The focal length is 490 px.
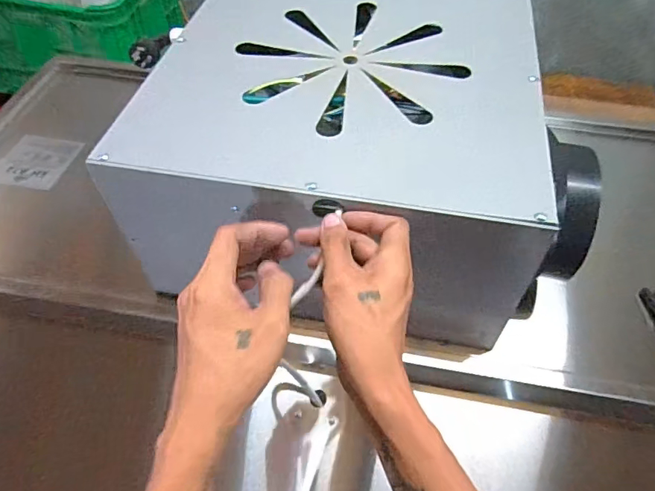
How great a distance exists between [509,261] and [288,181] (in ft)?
0.829

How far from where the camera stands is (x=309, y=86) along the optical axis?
0.488 metres

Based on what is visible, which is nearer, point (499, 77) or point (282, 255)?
point (282, 255)

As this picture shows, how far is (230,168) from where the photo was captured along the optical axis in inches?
16.45

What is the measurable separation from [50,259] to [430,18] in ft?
2.050

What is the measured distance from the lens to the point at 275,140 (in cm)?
44.1

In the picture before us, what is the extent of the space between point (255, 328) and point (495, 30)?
44.5 centimetres

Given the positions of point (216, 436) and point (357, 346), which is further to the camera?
point (357, 346)

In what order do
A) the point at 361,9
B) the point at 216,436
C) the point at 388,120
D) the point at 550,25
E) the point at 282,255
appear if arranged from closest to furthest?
the point at 216,436, the point at 282,255, the point at 388,120, the point at 361,9, the point at 550,25

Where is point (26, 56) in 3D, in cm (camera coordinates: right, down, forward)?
(-74.2, -46.6, 121.2)

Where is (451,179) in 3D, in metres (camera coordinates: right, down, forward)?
(0.108, -0.058, 0.416)

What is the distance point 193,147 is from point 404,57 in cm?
24.8

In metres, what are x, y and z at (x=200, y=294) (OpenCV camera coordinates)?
(-0.082, 0.031, 0.316)

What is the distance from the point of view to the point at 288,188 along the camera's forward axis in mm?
405

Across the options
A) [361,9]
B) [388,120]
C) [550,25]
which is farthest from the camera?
[550,25]

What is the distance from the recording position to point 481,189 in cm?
40.6

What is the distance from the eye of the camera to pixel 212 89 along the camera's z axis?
48.5 centimetres

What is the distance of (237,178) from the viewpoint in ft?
1.351

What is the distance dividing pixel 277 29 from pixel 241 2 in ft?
0.256

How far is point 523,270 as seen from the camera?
0.496 metres

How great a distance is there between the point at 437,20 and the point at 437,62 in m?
0.085

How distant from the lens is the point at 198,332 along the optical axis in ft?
1.018

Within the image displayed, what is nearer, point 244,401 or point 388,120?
point 244,401
